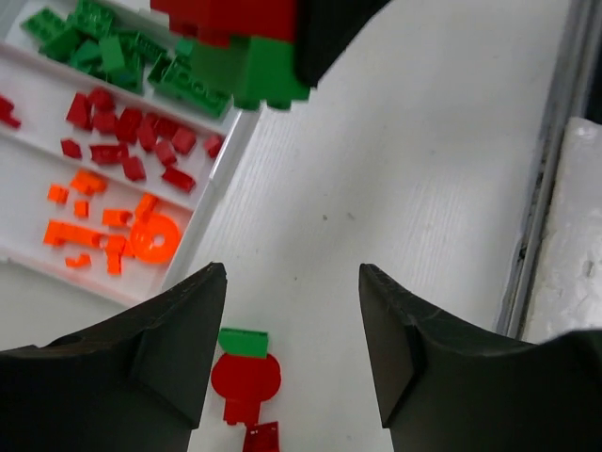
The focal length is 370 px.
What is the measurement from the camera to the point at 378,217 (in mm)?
396

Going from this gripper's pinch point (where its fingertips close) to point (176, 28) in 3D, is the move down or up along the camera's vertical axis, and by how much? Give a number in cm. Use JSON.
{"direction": "up", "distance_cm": 8.2}

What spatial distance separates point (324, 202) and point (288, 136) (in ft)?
0.272

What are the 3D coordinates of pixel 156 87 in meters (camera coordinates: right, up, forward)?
(-0.149, 0.145, 0.369)

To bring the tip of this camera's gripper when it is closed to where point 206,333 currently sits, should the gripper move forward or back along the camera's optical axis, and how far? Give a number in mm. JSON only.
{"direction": "back", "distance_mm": 33}

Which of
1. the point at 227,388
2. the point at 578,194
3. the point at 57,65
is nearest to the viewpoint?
the point at 227,388

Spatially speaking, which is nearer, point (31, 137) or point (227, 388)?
point (227, 388)

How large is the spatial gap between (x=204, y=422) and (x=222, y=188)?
0.756 ft

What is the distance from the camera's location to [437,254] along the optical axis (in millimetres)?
396

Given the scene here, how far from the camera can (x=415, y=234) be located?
0.397 metres

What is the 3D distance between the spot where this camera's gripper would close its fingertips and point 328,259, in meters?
0.237

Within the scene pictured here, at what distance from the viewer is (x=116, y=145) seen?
36.4 cm

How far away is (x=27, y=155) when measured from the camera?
0.365 metres

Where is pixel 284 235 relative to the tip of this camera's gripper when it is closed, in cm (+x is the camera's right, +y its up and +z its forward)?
(-1.4, 1.1, 23.4)

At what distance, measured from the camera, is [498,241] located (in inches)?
15.93

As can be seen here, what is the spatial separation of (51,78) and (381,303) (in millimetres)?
431

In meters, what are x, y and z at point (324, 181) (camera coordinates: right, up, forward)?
(0.022, 0.054, 0.396)

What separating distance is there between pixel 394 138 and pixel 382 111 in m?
0.034

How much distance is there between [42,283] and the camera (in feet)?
1.166

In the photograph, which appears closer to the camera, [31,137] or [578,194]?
[31,137]

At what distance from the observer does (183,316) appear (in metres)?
0.097

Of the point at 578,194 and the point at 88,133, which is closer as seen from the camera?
the point at 88,133

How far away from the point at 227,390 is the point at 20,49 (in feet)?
1.264

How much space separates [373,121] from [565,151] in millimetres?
230

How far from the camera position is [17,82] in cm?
37.2

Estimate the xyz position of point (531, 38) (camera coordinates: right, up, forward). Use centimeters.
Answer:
(27.9, 23.6, 44.5)

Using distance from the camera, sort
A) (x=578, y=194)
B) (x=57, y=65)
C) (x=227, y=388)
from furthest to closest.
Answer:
(x=578, y=194), (x=57, y=65), (x=227, y=388)
